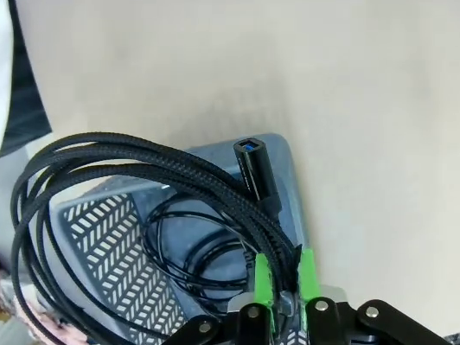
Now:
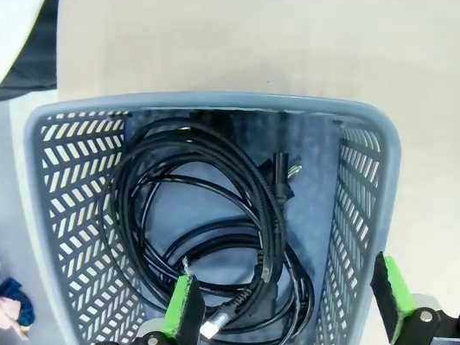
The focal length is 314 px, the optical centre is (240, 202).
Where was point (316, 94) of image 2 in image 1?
[259, 119]
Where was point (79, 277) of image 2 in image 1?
[123, 301]
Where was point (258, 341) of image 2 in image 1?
hidden
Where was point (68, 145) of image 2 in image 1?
[87, 215]
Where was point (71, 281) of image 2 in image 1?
[117, 306]
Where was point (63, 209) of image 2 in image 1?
[97, 259]
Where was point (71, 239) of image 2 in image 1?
[109, 277]
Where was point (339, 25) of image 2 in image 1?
[260, 56]
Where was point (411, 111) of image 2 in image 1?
[343, 110]
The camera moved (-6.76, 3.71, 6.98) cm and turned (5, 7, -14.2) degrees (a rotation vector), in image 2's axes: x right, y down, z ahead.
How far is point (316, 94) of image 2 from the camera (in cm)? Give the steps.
Same point in image 1: (259, 119)
Lens distortion: too large to triangulate
Depth by eye ~ 25.4 cm
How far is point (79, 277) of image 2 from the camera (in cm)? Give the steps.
Same point in image 1: (123, 301)
Lens distortion: too large to triangulate
Depth by eye ~ 23.6 cm
